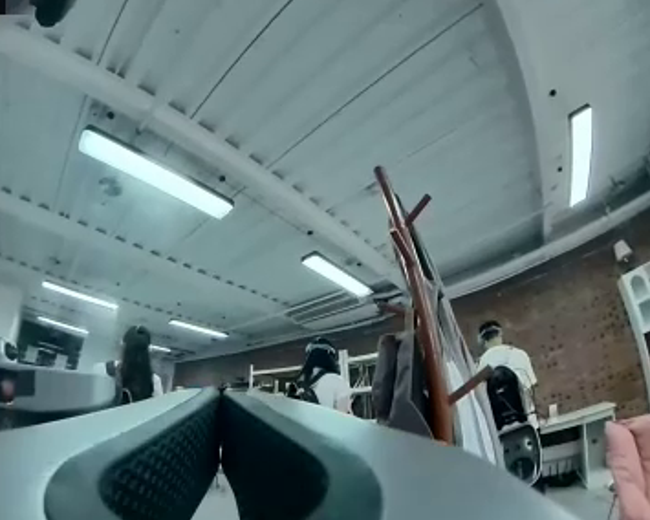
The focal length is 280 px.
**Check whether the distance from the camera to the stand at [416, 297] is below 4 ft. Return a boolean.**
True

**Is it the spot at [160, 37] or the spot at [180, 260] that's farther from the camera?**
The spot at [180, 260]

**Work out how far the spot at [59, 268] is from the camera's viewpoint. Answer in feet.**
9.8 ft

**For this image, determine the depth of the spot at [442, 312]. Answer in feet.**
1.9 ft

